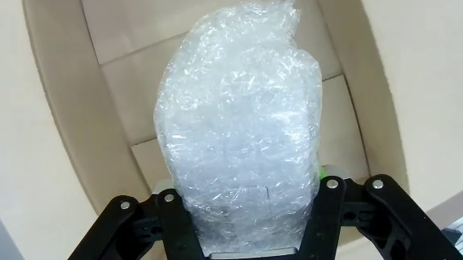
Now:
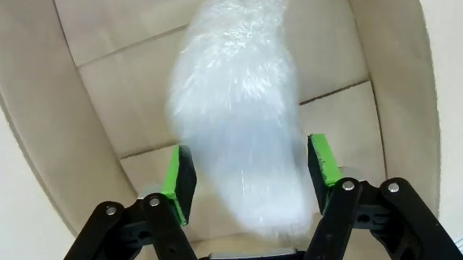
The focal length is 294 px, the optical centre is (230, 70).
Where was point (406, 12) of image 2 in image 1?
[353, 4]
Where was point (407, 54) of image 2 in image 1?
[360, 39]
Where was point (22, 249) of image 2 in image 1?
[36, 215]
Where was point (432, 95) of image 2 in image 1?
[380, 66]
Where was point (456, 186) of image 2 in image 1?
[418, 148]
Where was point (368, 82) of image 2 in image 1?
[341, 76]
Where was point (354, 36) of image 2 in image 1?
[327, 37]
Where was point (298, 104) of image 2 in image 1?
hidden
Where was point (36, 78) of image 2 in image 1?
[68, 66]
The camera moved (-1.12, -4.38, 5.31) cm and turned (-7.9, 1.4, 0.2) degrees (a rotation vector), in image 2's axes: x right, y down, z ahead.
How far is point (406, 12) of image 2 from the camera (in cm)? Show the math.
Same point in image 1: (353, 4)
Lens distortion: too large to triangulate
Depth ≈ 13.8 cm
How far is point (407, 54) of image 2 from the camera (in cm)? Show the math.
Same point in image 1: (360, 39)
Lens distortion: too large to triangulate
Depth ≈ 15.3 cm
